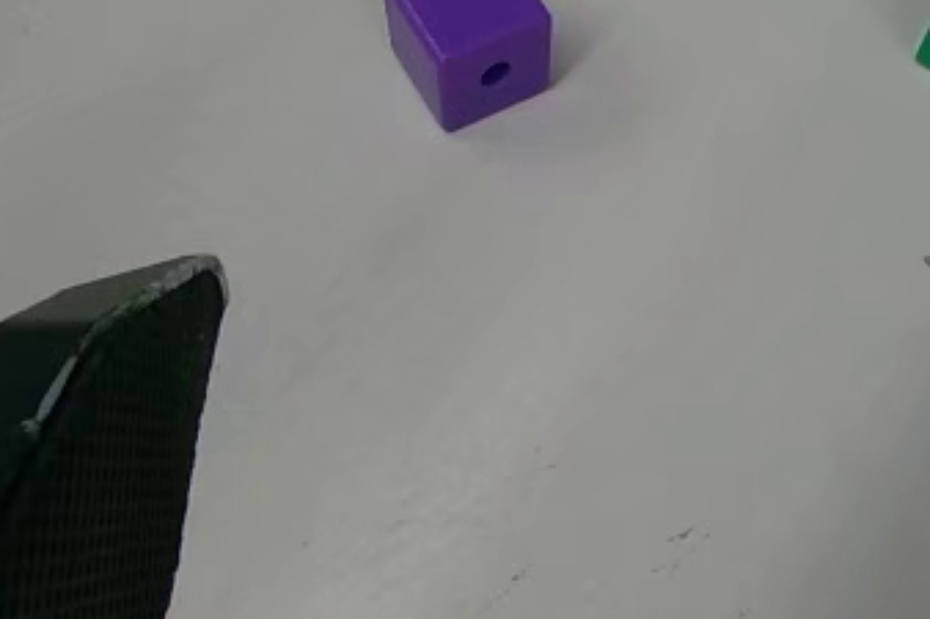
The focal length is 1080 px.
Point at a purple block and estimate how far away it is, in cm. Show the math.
Pixel: (469, 20)
Edges: (401, 59), (537, 0)
Apparent size = √((537 − 401)² + (59 − 0)²) = 148 px
Actual size ≈ 3.4 cm
Depth = focal length × actual size ÷ apparent size = 1080 × 3.4 ÷ 148 = 24.8 cm
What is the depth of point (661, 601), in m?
0.19
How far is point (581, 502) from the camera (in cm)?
20.0
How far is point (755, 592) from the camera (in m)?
0.19
